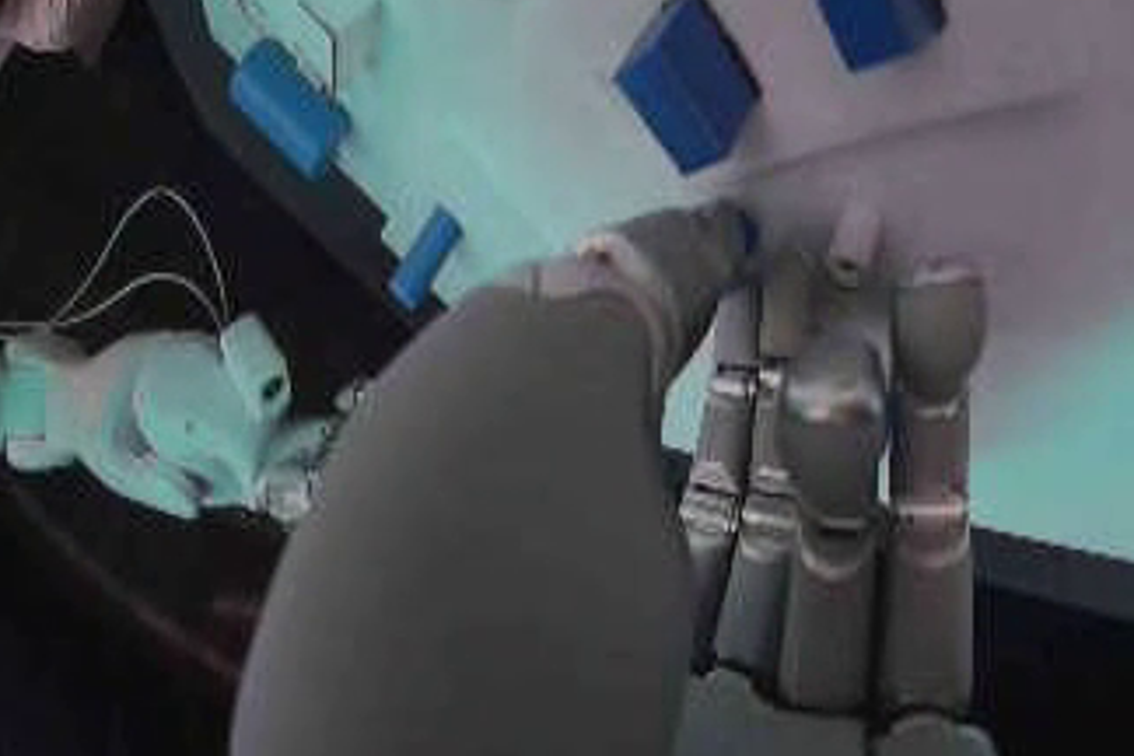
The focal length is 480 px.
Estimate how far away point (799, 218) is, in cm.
11.5
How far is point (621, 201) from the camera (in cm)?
14.4
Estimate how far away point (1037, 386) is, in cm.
9.8
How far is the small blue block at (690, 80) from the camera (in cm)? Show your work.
Real size ~ 2.3 cm
Opposite edges: (650, 25), (734, 142)
Size in the image = sqrt((734 - 650)**2 + (142 - 25)**2) = 144 px
Distance from the camera = focal length * real size / size in the image = 480 * 2.3 / 144 = 7.7 cm
